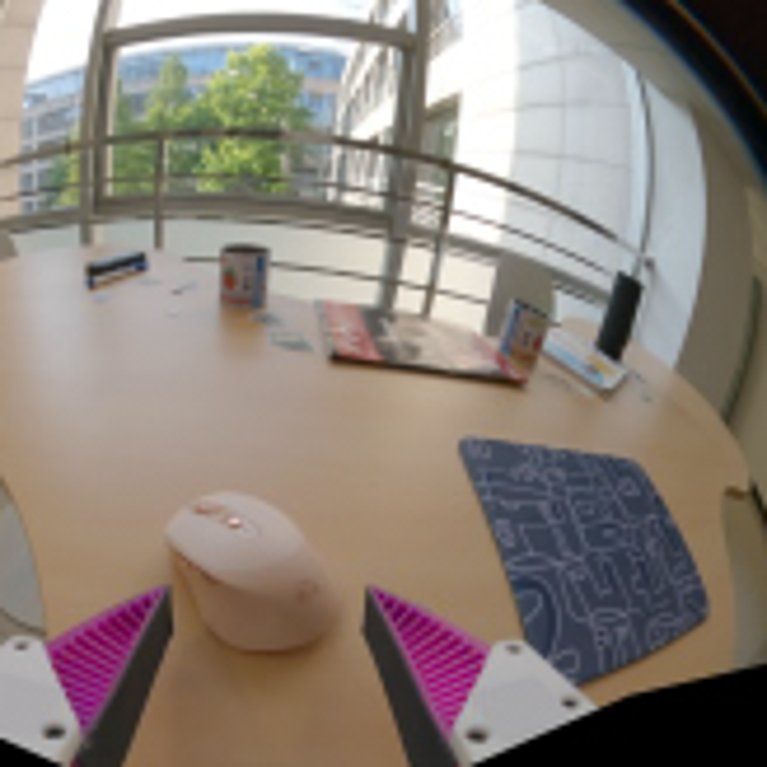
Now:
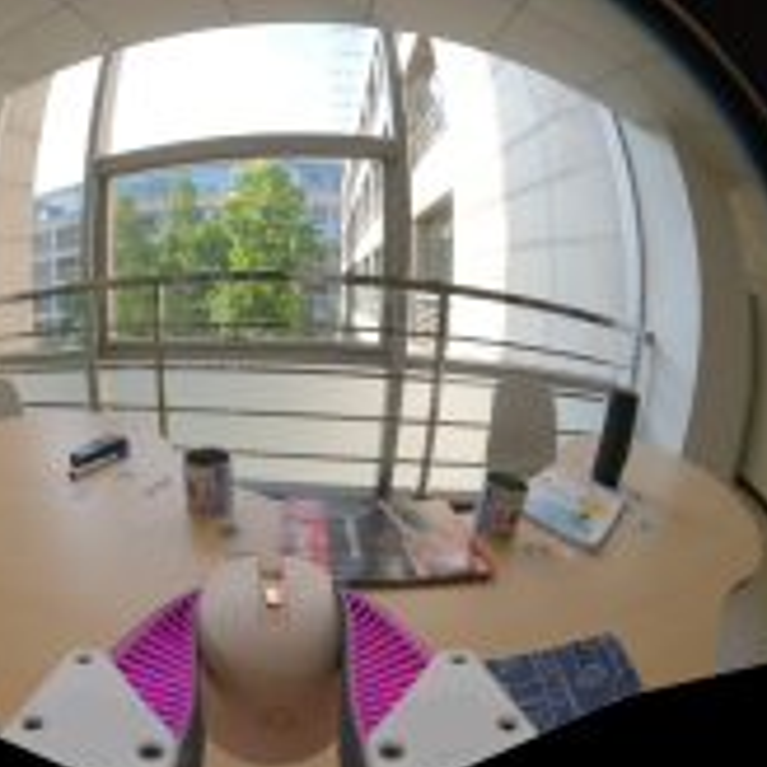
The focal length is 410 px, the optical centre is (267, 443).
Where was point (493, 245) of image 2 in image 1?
[499, 147]
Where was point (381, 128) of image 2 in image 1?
[397, 22]
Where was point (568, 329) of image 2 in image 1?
[571, 232]
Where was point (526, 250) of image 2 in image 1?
[532, 157]
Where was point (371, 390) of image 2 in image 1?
[372, 251]
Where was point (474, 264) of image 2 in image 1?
[482, 154]
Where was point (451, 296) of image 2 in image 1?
[459, 176]
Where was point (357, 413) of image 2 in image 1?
[356, 271]
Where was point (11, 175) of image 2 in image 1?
[10, 57]
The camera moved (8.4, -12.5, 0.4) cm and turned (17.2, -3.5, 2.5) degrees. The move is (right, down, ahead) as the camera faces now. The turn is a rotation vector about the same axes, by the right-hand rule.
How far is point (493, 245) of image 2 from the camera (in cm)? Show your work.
Match in image 1: (499, 147)
Lens distortion: too large to triangulate
Depth by eye ≈ 189.5 cm
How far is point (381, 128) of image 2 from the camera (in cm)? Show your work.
Match in image 1: (397, 22)
Lens distortion: too large to triangulate
Depth by eye ≈ 150.1 cm
